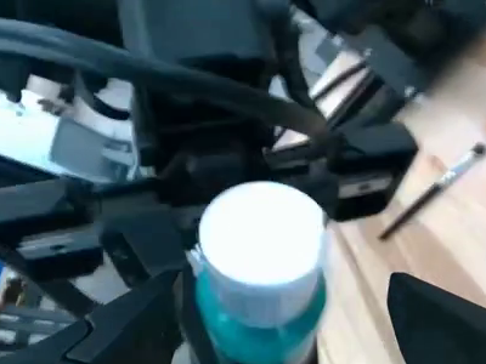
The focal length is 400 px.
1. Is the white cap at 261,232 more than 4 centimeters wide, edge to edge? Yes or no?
No
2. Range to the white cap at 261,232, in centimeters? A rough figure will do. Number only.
8
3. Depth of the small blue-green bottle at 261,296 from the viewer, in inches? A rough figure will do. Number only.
3
